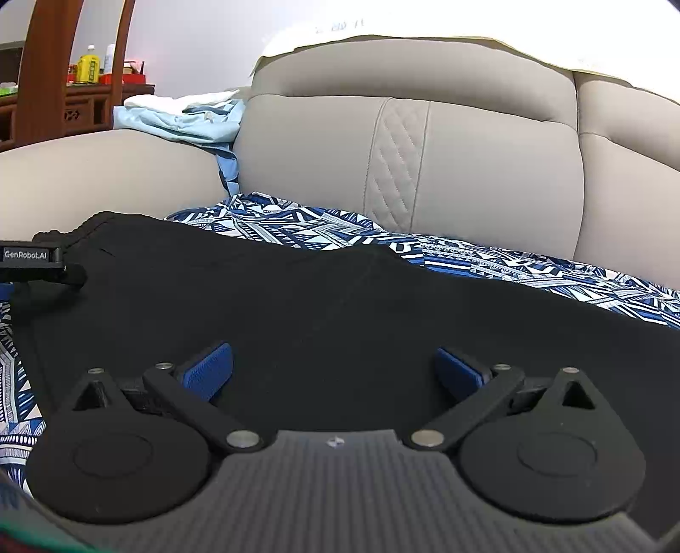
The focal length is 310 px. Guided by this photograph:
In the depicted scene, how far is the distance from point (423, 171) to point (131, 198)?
17.52 inches

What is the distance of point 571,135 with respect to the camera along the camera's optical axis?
16.26 inches

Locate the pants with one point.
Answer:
[340,297]

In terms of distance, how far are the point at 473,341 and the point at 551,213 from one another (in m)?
0.408

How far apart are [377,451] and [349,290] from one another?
13.4 centimetres

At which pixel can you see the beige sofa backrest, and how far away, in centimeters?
[404, 161], 47.2 centimeters

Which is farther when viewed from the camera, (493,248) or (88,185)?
(493,248)

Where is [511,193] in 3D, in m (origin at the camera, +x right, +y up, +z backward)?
(0.271, 0.118, -0.429)

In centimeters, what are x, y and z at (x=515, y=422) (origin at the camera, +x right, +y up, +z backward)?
(3.9, -3.3, -5.5)

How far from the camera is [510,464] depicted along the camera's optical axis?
4.3 centimetres

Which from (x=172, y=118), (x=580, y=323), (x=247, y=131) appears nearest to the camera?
(x=580, y=323)

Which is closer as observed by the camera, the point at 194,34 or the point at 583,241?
the point at 583,241

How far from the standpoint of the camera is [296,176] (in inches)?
21.55

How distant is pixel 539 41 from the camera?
40.4cm

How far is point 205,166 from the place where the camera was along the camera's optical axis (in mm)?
539

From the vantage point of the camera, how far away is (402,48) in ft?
1.554

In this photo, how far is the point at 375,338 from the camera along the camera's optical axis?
14.7 cm

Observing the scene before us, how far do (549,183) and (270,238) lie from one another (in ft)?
1.417

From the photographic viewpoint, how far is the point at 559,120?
420 millimetres
